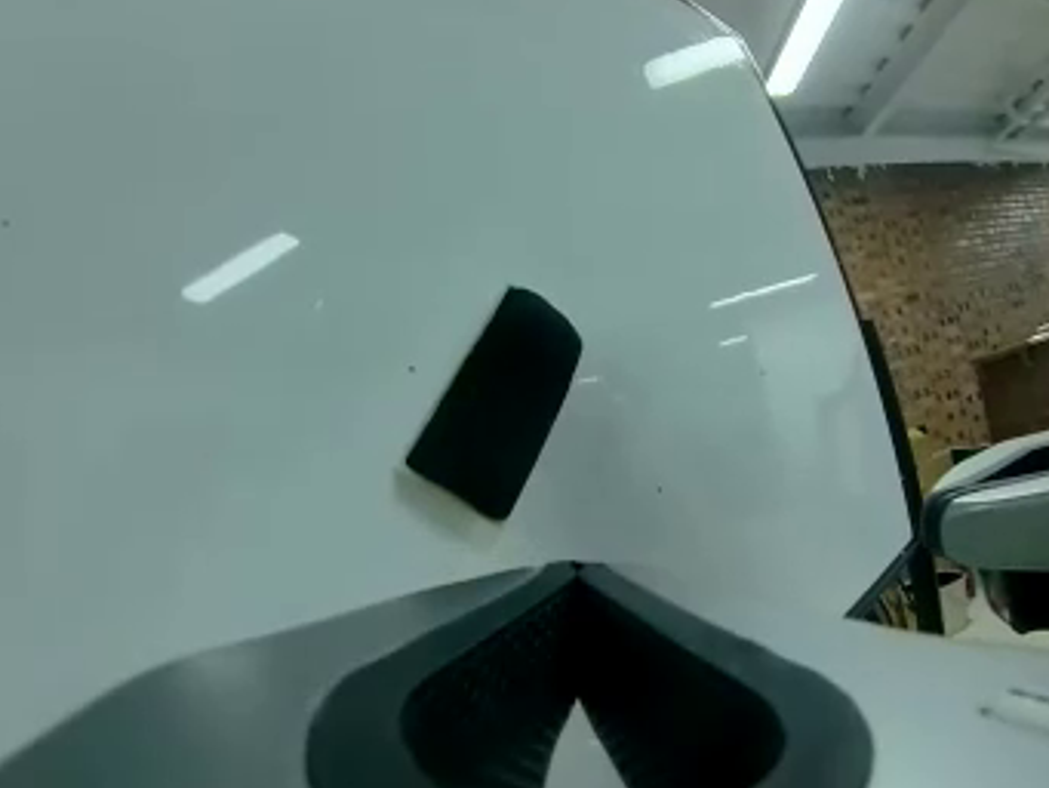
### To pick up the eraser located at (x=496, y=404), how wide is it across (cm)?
6.4 centimetres.

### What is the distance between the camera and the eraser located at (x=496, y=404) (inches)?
9.6 inches.

